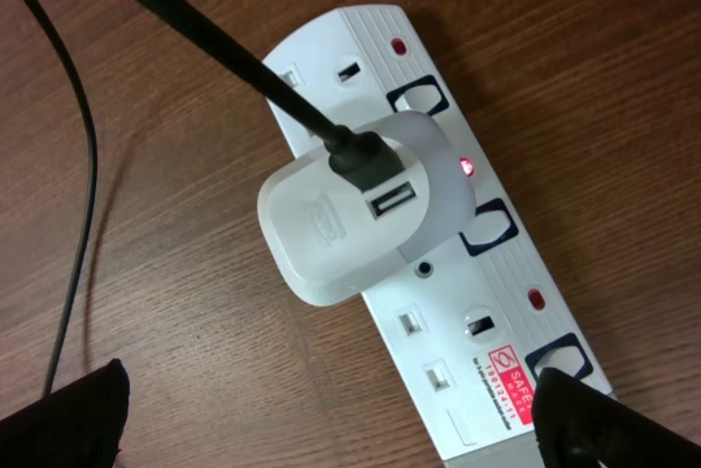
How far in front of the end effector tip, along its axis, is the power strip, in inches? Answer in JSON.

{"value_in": 2.1}

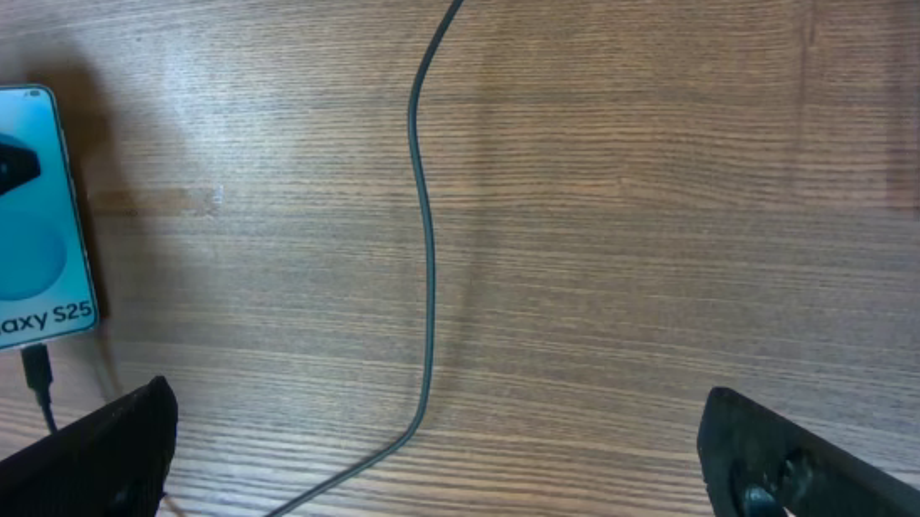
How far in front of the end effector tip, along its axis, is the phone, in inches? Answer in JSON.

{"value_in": 7.2}

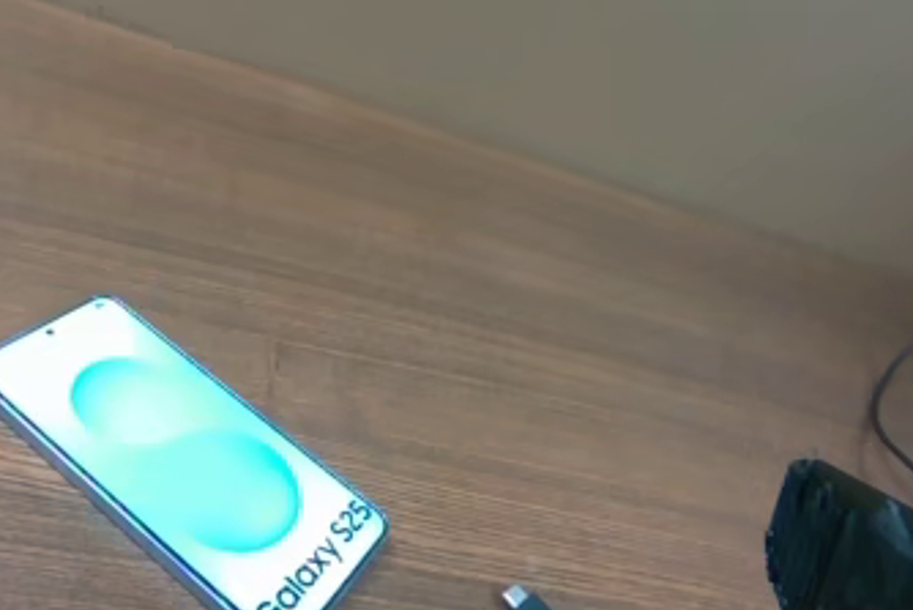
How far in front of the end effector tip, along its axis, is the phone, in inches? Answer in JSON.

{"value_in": 6.2}

